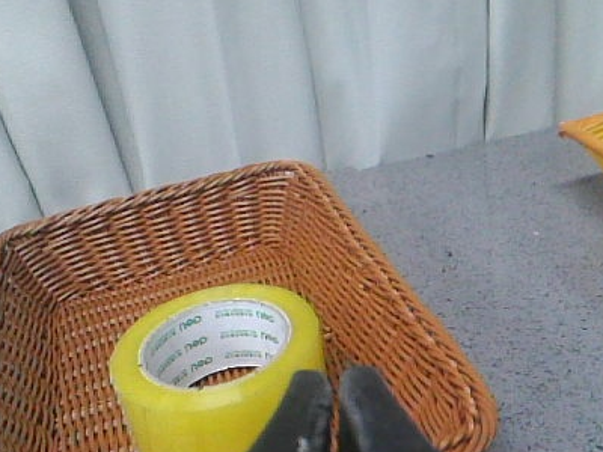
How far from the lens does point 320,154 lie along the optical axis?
0.716m

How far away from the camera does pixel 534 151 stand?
0.704 metres

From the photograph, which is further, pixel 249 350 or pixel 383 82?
pixel 383 82

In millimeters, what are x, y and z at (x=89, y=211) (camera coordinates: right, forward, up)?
(-155, 552, 10)

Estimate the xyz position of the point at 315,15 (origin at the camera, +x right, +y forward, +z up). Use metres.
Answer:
(0.013, 0.666, 0.186)

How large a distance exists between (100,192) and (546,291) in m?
0.395

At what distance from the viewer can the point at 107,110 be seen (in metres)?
0.657

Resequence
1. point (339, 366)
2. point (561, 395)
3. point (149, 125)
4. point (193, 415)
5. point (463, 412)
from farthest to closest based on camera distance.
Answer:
point (149, 125)
point (339, 366)
point (561, 395)
point (193, 415)
point (463, 412)

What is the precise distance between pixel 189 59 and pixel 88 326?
0.803 ft

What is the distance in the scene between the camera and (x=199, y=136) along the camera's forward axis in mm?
672

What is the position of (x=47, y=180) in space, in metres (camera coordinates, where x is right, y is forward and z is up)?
(-0.220, 0.659, 0.040)

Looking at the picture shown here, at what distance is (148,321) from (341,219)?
143 millimetres

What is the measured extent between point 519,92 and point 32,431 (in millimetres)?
526

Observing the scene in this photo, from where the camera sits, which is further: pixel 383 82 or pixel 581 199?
pixel 383 82

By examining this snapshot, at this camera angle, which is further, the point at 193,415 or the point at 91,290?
the point at 91,290

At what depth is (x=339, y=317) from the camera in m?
0.460

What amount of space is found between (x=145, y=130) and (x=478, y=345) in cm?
35.5

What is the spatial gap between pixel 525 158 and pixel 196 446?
463mm

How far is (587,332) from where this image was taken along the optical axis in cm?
45.4

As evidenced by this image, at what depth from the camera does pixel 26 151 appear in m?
0.643

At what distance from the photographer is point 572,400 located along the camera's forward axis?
1.327 ft

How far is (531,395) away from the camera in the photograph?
41.3 centimetres

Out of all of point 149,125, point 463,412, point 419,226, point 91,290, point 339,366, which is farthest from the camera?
point 149,125
